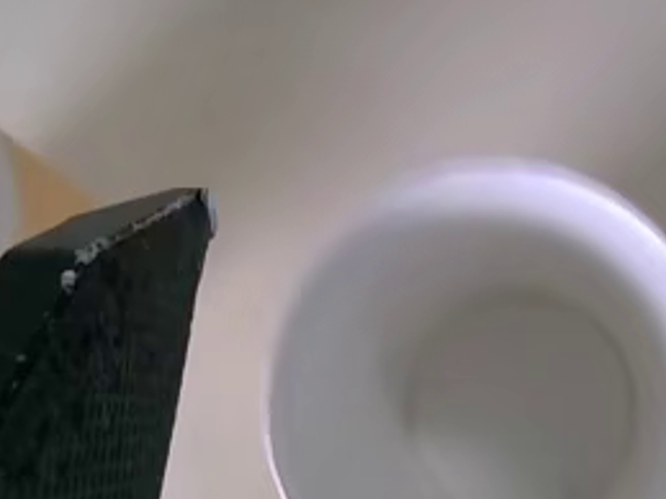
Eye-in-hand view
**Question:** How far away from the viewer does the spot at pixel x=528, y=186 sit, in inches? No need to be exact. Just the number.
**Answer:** 6

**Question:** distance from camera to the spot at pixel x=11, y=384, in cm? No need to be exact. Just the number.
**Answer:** 7

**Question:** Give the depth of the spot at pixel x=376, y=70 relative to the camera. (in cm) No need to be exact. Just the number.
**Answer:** 26

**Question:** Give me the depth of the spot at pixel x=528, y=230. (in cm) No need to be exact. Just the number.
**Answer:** 18

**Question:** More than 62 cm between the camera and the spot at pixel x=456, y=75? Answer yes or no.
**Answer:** no

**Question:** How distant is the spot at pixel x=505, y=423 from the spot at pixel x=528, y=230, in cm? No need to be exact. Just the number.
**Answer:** 7

